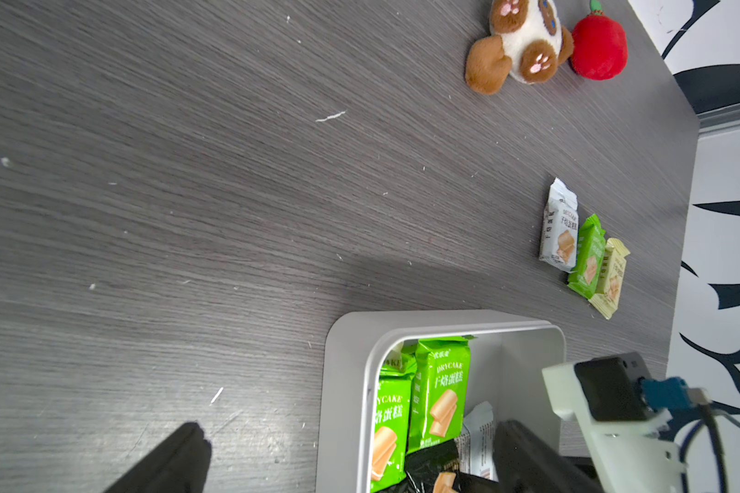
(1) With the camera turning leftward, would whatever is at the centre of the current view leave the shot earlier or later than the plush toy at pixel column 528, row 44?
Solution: later
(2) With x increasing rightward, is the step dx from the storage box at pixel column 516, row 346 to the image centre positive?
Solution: no
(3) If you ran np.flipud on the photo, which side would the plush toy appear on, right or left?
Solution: right
